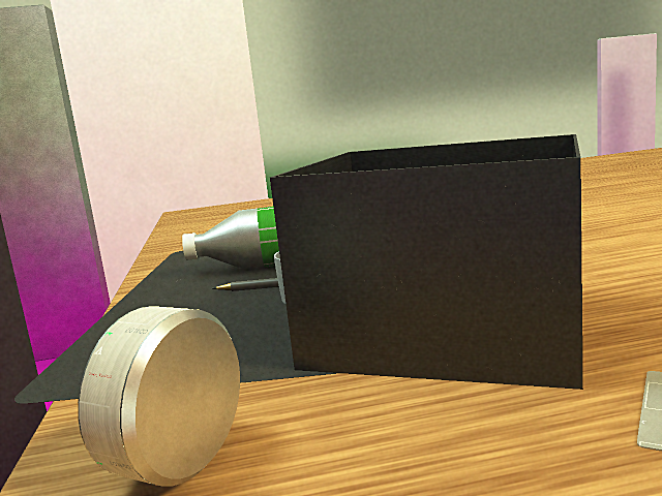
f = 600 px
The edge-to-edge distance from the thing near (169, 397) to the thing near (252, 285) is 27 cm.
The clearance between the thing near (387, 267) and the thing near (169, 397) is 8 cm.
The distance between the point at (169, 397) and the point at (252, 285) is 33 cm.
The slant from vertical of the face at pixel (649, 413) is 90°.
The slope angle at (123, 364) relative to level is 47°.
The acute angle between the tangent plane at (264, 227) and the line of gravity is 30°.
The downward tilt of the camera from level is 13°.
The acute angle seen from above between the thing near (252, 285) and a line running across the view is 2°.
